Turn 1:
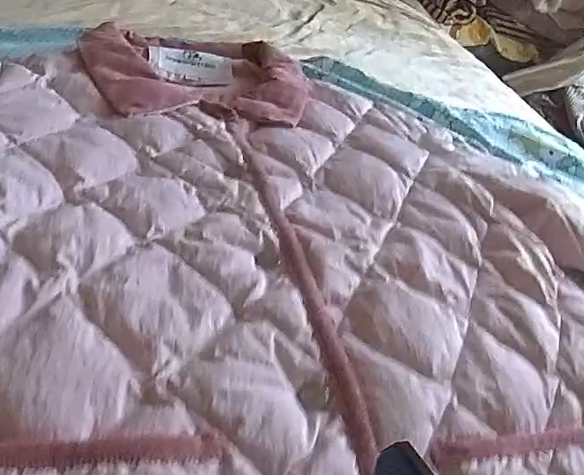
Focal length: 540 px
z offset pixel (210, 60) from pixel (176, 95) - 10 cm
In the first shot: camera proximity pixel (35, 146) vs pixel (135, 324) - pixel (135, 324)
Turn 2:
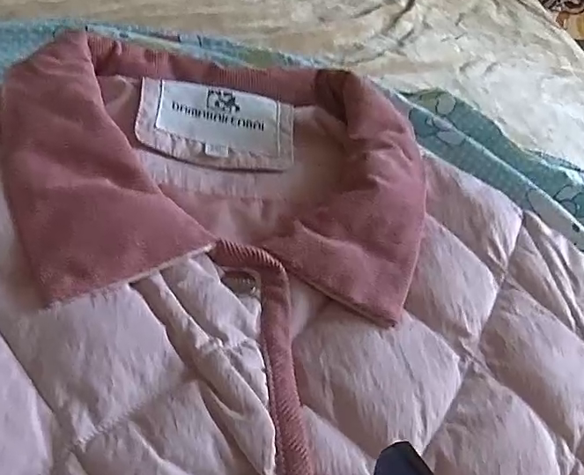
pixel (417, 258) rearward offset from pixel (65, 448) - 11 cm
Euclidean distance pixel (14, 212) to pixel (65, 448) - 11 cm
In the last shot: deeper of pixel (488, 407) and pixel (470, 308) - pixel (470, 308)
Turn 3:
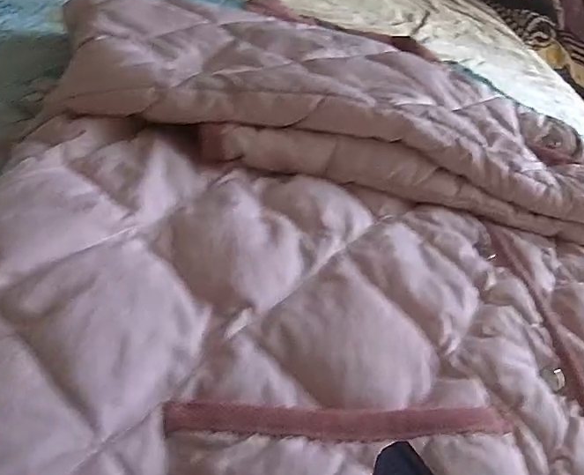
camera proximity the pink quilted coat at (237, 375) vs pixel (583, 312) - the pink quilted coat at (237, 375)
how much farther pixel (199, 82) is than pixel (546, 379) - 4 cm
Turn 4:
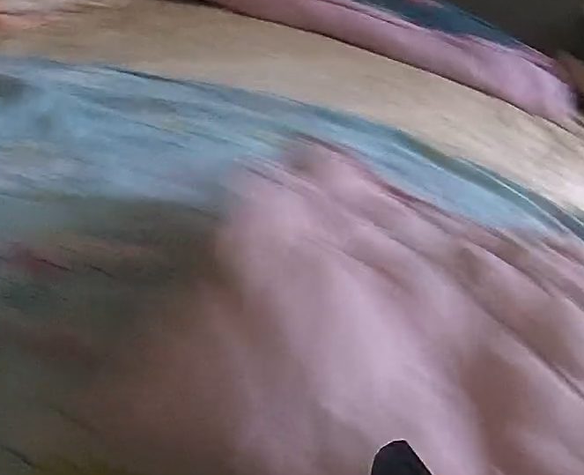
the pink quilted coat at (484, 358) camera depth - 22 cm
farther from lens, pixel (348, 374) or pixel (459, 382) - pixel (459, 382)
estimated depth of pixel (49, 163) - 42 cm
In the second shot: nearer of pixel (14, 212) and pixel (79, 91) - pixel (14, 212)
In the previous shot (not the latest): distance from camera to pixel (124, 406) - 15 cm
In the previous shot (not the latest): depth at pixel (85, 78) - 28 cm
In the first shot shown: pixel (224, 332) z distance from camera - 25 cm
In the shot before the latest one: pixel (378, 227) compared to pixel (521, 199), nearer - pixel (378, 227)
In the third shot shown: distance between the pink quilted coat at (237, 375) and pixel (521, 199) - 26 cm
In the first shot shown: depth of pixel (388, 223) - 39 cm
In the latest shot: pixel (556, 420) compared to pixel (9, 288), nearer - pixel (556, 420)
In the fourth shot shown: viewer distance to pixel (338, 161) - 36 cm
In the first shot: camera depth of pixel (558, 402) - 29 cm
